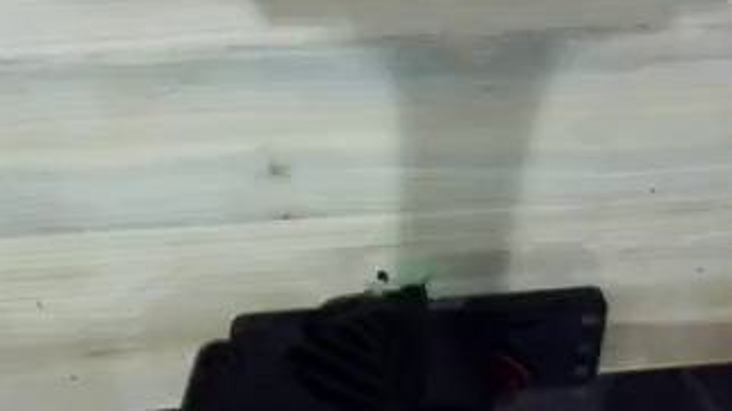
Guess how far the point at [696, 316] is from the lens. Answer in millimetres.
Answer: 456
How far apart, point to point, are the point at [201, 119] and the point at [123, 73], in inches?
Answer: 1.4
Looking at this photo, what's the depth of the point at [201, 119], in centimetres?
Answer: 37.1
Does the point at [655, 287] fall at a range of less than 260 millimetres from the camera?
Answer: No.
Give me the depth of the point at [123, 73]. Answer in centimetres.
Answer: 35.7
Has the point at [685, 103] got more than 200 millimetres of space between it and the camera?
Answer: Yes.
